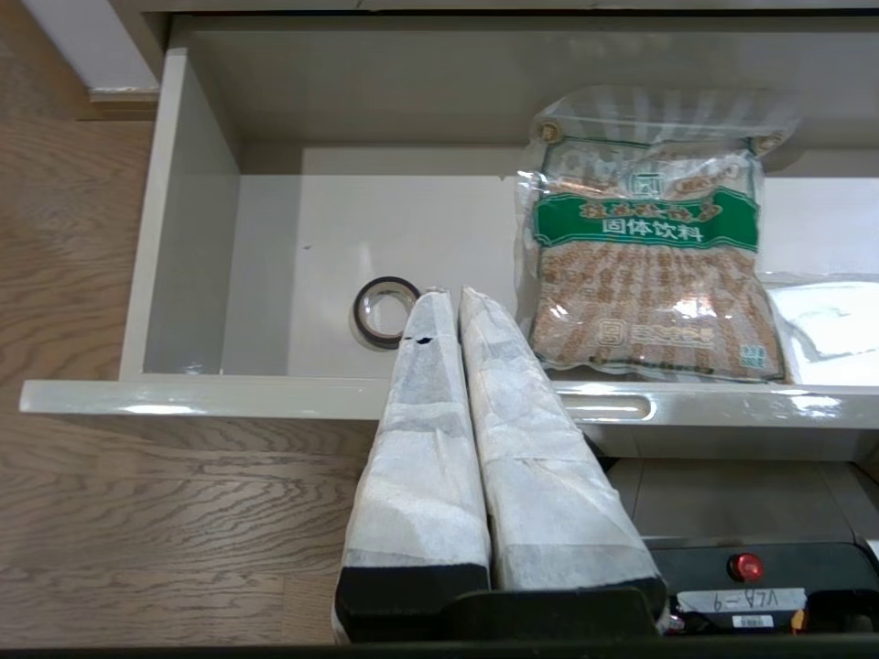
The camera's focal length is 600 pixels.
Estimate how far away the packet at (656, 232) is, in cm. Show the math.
True size ≈ 20.7 cm
Opposite edges: (519, 227), (759, 237)
Apparent size = √((759 − 519)² + (237 − 227)²) = 240 px
Distance = focal length × true size / apparent size = 600 × 20.7 / 240 = 51.8 cm
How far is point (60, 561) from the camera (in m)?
0.908
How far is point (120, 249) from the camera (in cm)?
104.0
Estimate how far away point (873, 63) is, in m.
0.474
